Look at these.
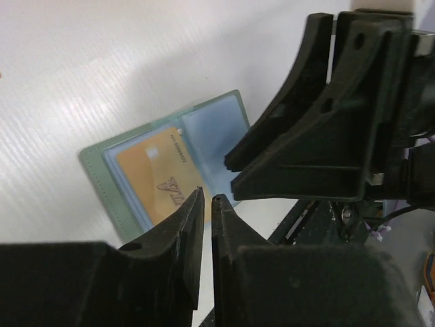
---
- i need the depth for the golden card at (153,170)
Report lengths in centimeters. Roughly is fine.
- Around 21 cm.
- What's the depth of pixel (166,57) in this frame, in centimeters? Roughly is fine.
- About 23 cm.
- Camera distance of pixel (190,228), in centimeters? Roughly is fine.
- Roughly 10 cm from the viewpoint.
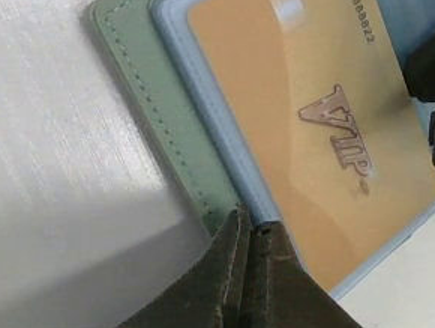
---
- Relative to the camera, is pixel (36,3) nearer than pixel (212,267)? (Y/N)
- N
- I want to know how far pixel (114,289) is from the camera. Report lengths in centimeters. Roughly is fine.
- Depth: 15 cm.
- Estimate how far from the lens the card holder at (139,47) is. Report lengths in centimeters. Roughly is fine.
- 13 cm.
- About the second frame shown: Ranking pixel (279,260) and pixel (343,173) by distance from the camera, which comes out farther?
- Pixel (343,173) is deeper.
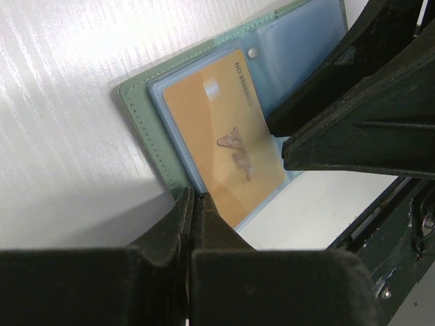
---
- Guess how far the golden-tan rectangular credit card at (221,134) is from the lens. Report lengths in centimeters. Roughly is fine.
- 15 cm, roughly.
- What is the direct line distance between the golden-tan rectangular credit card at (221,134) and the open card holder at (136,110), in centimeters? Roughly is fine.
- 5 cm or so.
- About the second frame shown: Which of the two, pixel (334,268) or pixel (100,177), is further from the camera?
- Pixel (334,268) is the more distant one.
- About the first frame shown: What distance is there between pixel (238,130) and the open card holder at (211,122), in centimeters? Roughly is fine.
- Around 3 cm.
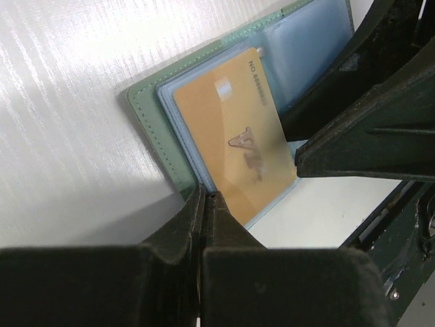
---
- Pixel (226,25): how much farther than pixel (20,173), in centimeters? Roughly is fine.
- Pixel (226,25) sits 4 cm further back.
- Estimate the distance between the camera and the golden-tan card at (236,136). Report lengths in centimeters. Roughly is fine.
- Close to 15 cm.
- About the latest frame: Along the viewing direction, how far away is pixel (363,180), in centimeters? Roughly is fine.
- I'd say 24 cm.
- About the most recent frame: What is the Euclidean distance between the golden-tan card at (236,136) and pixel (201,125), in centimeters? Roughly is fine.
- Best guess: 2 cm.
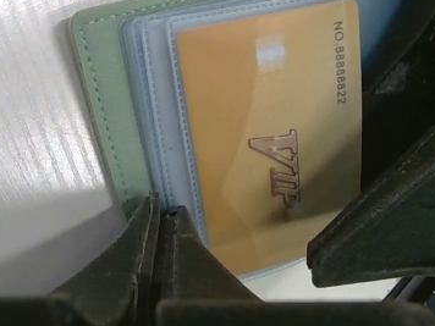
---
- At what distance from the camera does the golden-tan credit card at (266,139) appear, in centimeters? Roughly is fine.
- That's 15 cm.
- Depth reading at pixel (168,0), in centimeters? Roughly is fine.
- It's 13 cm away.
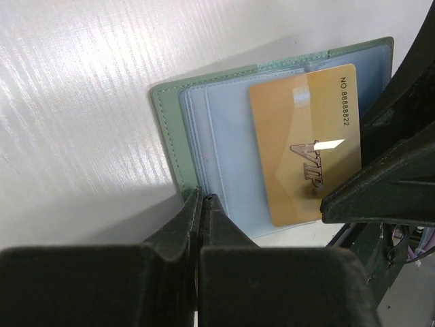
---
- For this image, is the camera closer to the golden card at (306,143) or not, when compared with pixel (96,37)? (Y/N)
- N
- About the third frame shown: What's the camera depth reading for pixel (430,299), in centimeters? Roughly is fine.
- Pixel (430,299) sits about 39 cm away.
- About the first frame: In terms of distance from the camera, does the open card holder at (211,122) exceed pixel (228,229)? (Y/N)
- Y
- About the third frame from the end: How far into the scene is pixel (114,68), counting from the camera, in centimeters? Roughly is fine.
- Somewhere near 12 cm.
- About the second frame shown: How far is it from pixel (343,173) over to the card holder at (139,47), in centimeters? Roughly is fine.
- I get 6 cm.
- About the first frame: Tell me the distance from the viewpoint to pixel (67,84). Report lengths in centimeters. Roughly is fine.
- It's 18 cm away.
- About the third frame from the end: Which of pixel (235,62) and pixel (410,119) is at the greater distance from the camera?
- I think pixel (235,62).
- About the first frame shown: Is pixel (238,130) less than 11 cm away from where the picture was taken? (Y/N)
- N
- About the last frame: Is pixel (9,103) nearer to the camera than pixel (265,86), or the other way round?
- Pixel (9,103), by the look of it.
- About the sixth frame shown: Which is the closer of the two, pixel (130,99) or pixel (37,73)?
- It looks like pixel (37,73) is nearer.
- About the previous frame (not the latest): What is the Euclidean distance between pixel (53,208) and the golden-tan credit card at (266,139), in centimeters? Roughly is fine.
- 7 cm or so.
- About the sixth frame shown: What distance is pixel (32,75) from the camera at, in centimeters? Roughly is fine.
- Roughly 10 cm from the viewpoint.
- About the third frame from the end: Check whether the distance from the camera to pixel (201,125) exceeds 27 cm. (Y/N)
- N
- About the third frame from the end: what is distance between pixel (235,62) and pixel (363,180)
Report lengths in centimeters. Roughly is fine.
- Close to 17 cm.
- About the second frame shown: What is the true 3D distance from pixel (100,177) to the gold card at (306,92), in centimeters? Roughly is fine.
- It's about 6 cm.
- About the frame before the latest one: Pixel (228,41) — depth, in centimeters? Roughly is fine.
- The depth is 13 cm.
